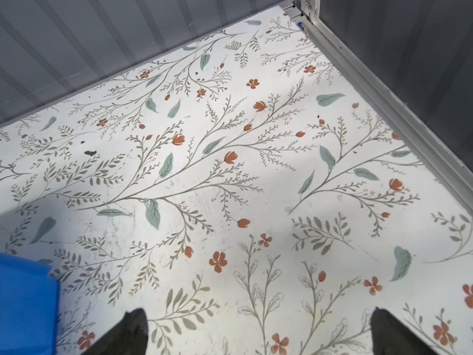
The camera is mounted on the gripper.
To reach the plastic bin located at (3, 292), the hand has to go left.
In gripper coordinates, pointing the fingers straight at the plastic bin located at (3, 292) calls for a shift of 186 mm left and 49 mm down.
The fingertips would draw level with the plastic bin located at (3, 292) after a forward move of 58 mm.
